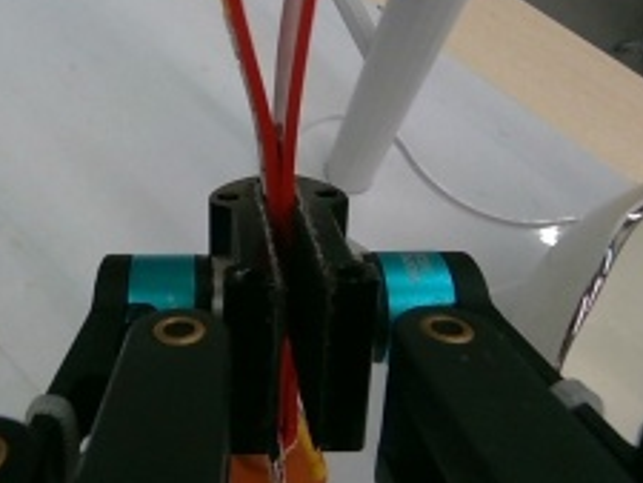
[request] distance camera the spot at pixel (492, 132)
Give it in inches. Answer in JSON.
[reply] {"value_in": 11.8}
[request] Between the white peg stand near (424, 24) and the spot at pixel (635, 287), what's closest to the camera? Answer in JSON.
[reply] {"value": "white peg stand near (424, 24)"}
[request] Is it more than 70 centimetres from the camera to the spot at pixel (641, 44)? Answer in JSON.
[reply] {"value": true}
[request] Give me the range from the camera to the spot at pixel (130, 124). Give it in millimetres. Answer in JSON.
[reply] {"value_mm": 268}
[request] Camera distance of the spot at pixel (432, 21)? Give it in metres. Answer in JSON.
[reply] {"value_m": 0.172}
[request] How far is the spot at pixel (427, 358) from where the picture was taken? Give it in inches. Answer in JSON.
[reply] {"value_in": 2.7}
